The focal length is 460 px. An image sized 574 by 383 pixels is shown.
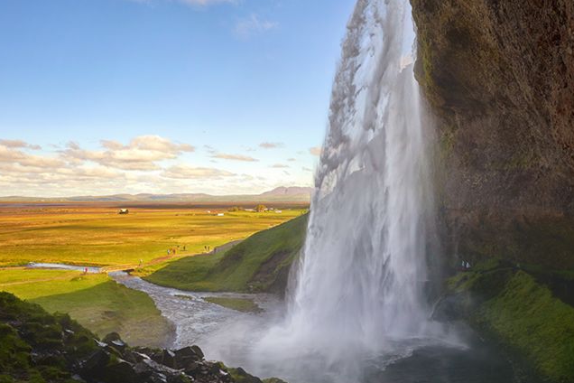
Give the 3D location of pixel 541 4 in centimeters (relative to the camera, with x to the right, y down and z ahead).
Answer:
(922, -675, 1553)

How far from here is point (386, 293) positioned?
40.8 metres

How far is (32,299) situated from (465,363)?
37.3m

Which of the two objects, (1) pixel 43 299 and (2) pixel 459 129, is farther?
(1) pixel 43 299

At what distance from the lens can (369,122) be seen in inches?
1785

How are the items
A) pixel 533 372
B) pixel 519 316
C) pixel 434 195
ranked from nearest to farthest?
pixel 533 372 → pixel 519 316 → pixel 434 195

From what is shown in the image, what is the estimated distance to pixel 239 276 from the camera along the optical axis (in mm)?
57789

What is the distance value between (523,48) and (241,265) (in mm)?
48242

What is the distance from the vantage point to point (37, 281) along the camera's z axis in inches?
2182

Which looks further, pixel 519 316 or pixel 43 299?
pixel 43 299

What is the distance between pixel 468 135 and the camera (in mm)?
31286

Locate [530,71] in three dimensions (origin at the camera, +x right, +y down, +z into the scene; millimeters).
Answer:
(10088, -4953, 18121)

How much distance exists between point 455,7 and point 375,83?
906 inches

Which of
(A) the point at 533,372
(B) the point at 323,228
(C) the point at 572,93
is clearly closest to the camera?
(C) the point at 572,93

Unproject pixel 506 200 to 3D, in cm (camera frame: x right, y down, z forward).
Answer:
(1509, 58, 3099)

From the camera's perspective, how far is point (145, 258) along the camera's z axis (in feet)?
258

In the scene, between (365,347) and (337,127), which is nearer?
(365,347)

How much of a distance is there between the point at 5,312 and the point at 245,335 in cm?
1855

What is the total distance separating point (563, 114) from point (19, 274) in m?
63.4

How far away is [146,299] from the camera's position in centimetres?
4715

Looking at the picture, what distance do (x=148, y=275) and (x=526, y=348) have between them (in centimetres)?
4632

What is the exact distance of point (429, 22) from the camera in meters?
24.6

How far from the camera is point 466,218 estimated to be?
36.3 meters
